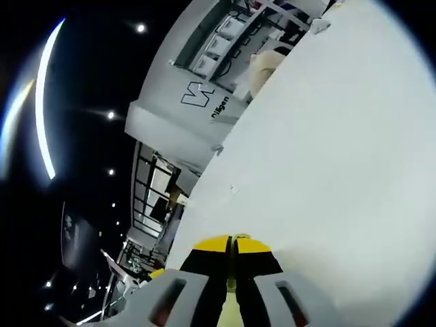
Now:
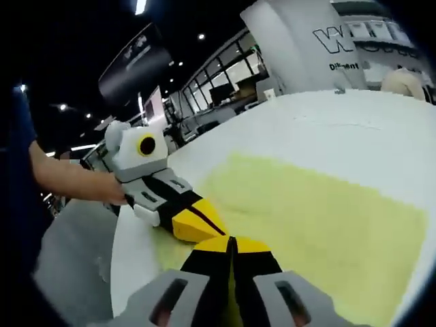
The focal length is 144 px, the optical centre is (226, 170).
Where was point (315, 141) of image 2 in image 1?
[307, 160]
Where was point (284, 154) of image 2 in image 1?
[276, 184]
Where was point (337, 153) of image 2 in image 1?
[339, 172]
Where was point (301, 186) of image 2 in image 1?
[306, 226]
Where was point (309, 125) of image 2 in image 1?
[294, 138]
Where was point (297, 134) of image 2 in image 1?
[283, 154]
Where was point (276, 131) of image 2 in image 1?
[260, 153]
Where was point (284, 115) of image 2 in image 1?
[262, 132]
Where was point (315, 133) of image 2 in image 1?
[304, 149]
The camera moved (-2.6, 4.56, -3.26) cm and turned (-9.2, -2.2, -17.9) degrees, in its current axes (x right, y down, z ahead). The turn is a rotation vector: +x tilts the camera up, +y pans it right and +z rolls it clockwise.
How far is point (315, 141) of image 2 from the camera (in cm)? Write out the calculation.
Match in image 1: (307, 160)
Lens distortion: too large to triangulate
Estimated depth ~ 21.4 cm
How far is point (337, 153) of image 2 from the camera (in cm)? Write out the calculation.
Match in image 1: (339, 172)
Lens distortion: too large to triangulate
Estimated depth ~ 15.3 cm
